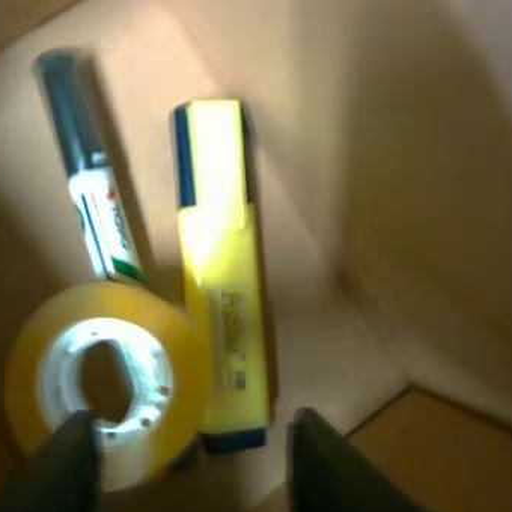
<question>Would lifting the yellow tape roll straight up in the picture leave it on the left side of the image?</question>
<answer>yes</answer>
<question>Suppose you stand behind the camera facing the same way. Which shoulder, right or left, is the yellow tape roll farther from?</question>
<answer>right</answer>
